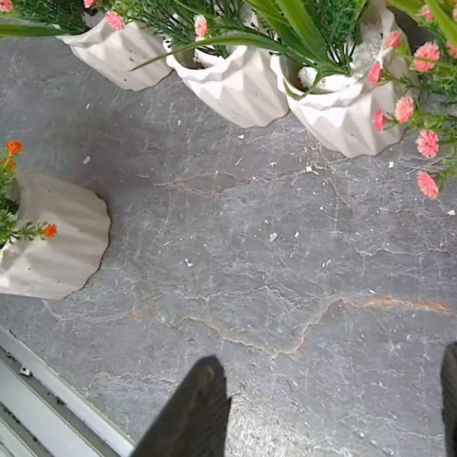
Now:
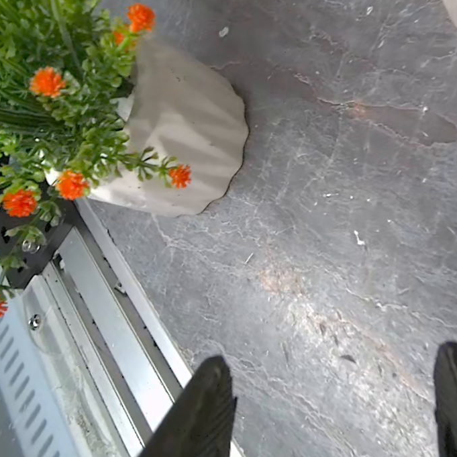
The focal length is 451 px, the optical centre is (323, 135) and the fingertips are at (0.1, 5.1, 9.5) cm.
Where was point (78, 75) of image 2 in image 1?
out of view
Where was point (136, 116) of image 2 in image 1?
[22, 218]
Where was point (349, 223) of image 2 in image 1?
[182, 255]
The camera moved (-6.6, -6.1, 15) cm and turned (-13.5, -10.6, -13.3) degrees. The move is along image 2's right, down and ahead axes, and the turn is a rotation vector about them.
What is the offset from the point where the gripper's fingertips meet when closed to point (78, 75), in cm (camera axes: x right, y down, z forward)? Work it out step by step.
Same point in image 1: out of view, so can't triangulate
Estimated depth ≈ 16.2 cm
Right of the camera ≈ -8.8 cm
Down from the camera ≈ -2.0 cm
Offset = (right, down, depth) − fingertips = (-8.8, -2.0, 16.2) − (0.1, 5.1, 9.5) = (-8.9, -7.1, 6.7) cm
Would closing now pinch that exact spot? no
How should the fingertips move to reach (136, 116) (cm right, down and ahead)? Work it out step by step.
Same point in image 1: (22, 218)
Lens distortion: small, but non-square pixels can throw off triangulation
Estimated depth ≈ 21.4 cm
Right of the camera = (x − centre x) × depth ÷ focal length = (136 − 323) × 21.4 ÷ 451 = -8.9 cm
Down from the camera = (y − centre y) × depth ÷ focal length = (116 − 135) × 21.4 ÷ 451 = -0.9 cm
Offset = (right, down, depth) − fingertips = (-8.9, -0.9, 21.4) − (0.1, 5.1, 9.5) = (-9.0, -6.0, 11.9) cm
Would closing now pinch that exact spot? no
